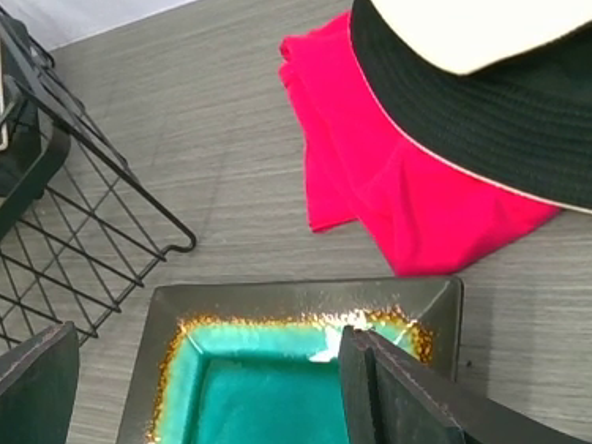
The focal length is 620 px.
So how far away from us is the point at <152, 191> in this picture, in centimeters? 52.2 cm
Check which of the point at <202, 319> and the point at <577, 3> is farther from the camera. the point at <202, 319>
From the camera, how far is the point at <464, 204>, in centimeters? 35.2 cm
What distance separates the point at <510, 416> from the camera, in centimeters? 9.5 cm
Can you measure the point at <202, 319> to the point at <247, 389>, in centimeters? 5.5 cm
The point at <378, 310>: less than 69 cm from camera? yes
From the camera, how far is the point at <247, 389>, in centimeters? 36.0 cm
Measure how far the point at <152, 191> and the point at <510, 416> are from each other. [centimeters] 45.7 cm
